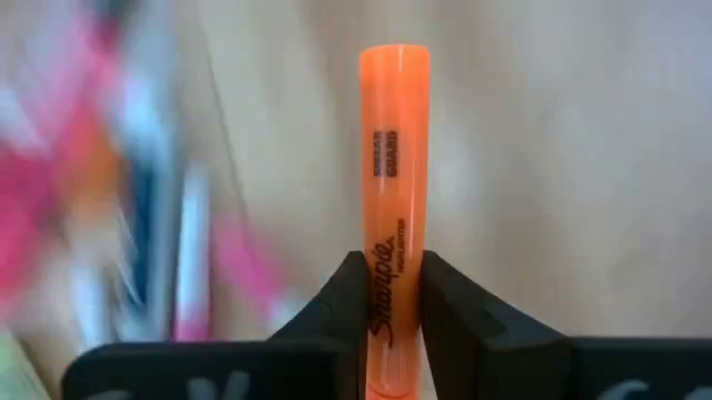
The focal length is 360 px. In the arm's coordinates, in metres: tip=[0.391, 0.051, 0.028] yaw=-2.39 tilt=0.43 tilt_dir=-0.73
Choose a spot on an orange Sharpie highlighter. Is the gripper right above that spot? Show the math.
Orange Sharpie highlighter: pixel (392, 190)
Where the gripper would land: (392, 263)
Gap right in the image ≈ -0.001 m
Gap up in the image ≈ 0.019 m
Image right, in the arm's axes = (cos(yaw), sin(yaw)) = (cos(-2.39), sin(-2.39)) = (-0.731, -0.683)
Image up, in the arm's axes = (-sin(yaw), cos(yaw)) = (0.683, -0.731)
Move = gap right × image right + gap up × image up = -0.001 × (-0.731, -0.683) + 0.019 × (0.683, -0.731) = (0.014, -0.013) m
Target = tip + move = (0.391, 0.051) + (0.014, -0.013) = (0.405, 0.038) m
Distance to move = √(0.014² + (-0.013)²) = 0.019 m
Lined up (within 0.02 m)? 0.019 < 0.02, so yes
